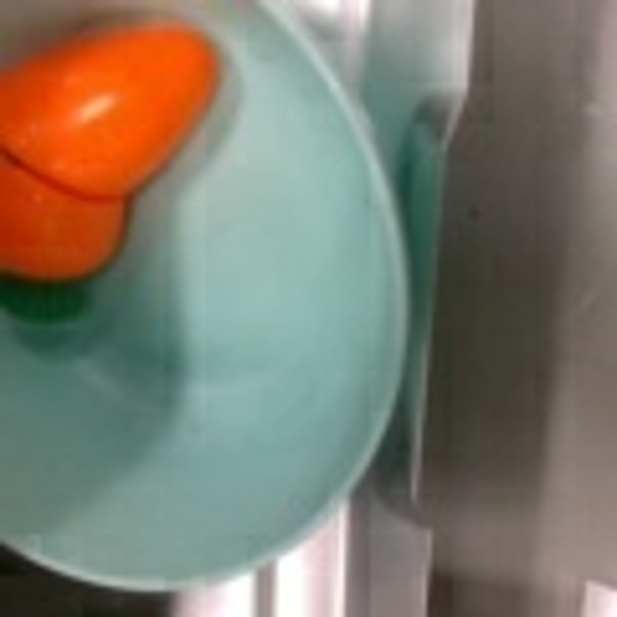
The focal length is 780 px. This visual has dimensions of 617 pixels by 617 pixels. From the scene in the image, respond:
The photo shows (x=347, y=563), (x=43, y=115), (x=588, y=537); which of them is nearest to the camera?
(x=43, y=115)

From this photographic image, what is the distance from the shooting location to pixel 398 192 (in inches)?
6.55

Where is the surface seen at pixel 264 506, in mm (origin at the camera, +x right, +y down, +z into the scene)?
(-15, 38, 170)

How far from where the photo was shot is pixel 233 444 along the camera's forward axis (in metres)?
0.190

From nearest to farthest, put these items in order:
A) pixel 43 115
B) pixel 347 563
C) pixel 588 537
pixel 43 115 → pixel 347 563 → pixel 588 537

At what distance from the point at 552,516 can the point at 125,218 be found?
6.50 inches

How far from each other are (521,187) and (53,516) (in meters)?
0.158

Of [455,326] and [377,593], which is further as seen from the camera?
[455,326]

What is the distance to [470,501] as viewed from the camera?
0.267 metres

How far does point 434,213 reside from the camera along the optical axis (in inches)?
6.36

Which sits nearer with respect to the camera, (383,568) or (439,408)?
(383,568)

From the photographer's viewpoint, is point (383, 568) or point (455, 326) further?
point (455, 326)

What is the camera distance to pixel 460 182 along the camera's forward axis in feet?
0.793

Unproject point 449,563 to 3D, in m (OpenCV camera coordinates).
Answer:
(0.041, 0.081, 0.274)

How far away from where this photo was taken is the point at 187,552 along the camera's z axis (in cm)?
16.9

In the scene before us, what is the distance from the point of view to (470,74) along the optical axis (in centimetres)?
23.2

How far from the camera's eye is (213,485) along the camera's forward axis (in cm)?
18.3

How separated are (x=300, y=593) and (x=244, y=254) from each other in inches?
3.49

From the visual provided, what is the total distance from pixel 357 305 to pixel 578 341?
0.101 meters

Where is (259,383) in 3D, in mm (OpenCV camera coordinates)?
(-18, 12, 192)

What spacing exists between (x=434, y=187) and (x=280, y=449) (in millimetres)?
69

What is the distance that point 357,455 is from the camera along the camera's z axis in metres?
0.153

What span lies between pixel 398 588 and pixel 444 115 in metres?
0.114
